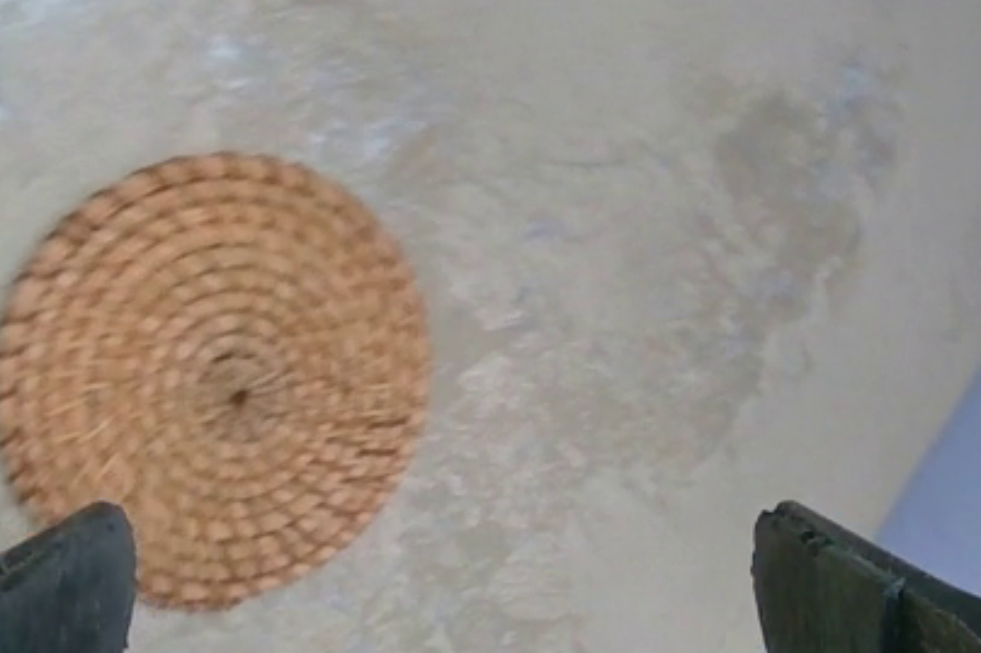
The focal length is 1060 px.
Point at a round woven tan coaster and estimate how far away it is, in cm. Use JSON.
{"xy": [210, 358], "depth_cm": 24.3}
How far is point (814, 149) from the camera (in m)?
0.351
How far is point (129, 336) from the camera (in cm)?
23.2
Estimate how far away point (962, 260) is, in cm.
41.5
